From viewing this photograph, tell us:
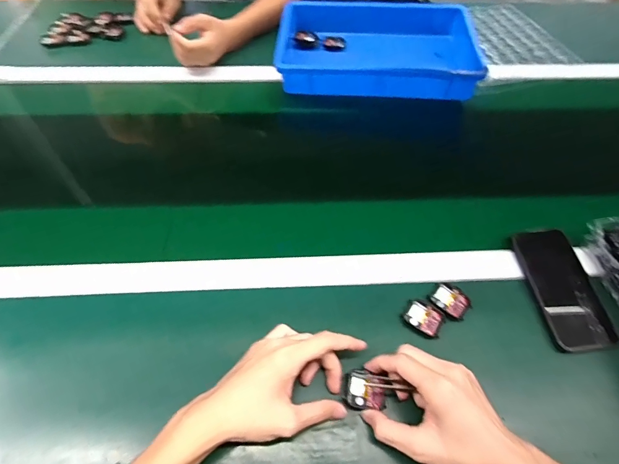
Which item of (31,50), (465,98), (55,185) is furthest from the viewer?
(55,185)

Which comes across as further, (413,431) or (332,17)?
(332,17)

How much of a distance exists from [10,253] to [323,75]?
544 millimetres

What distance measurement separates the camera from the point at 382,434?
35.0 cm

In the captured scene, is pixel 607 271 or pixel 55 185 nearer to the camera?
pixel 607 271

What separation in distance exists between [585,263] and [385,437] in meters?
0.362

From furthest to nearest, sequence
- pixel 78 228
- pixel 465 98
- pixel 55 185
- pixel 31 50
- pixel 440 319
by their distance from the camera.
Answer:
pixel 55 185 > pixel 31 50 > pixel 465 98 > pixel 78 228 > pixel 440 319

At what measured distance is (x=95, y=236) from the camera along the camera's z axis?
54.2 cm

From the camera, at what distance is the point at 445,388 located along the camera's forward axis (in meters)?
0.326

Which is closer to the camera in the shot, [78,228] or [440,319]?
[440,319]

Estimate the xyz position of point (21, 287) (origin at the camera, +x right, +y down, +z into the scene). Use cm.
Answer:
(-36.7, 7.2, 47.7)

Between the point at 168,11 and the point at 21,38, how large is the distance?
0.293m

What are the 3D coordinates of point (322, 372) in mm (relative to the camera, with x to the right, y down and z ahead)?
(14, 155, 405)

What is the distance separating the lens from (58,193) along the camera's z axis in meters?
0.981

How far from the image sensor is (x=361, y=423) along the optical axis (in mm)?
383

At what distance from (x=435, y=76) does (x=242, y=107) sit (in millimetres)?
428

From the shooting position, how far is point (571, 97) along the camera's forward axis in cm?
74.9

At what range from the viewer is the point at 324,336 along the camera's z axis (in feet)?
1.231

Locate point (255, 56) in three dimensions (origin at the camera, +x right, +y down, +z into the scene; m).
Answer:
(-0.115, -0.379, 0.798)

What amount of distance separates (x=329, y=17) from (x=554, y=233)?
0.612 m

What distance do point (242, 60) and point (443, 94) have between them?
0.435 meters

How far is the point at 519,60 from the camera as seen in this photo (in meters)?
0.775

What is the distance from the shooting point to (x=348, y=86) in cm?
65.9
